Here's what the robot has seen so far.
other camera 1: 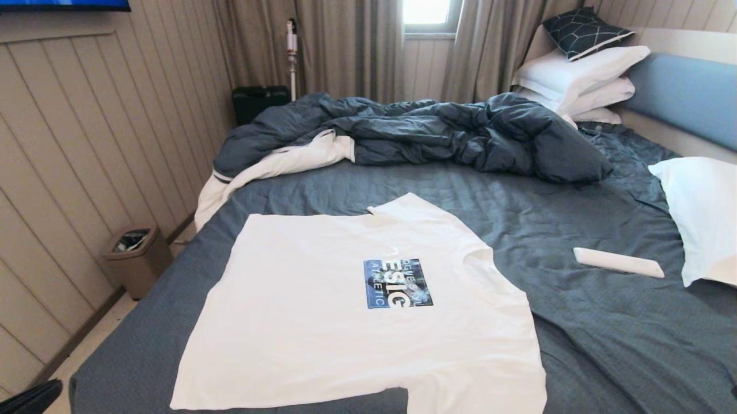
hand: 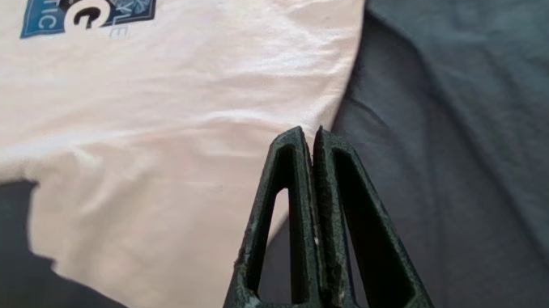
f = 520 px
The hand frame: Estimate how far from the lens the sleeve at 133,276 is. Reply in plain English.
The range from the camera to the sleeve at 133,276 is 16.2 in.
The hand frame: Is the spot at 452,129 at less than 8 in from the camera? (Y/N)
N.
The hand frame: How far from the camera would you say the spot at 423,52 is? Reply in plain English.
The spot at 423,52 sits 16.5 in from the camera.
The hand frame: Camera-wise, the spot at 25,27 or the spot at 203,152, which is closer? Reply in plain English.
Weighing the spot at 25,27 against the spot at 203,152 for camera distance, the nearer is the spot at 203,152.
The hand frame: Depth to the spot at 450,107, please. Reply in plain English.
The depth of the spot at 450,107 is 15.8 in.
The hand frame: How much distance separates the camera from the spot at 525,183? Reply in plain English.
From the lens, the spot at 525,183 is about 14.5 in away.
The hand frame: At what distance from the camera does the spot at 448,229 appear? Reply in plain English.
The spot at 448,229 lies at roughly 14.5 in from the camera.
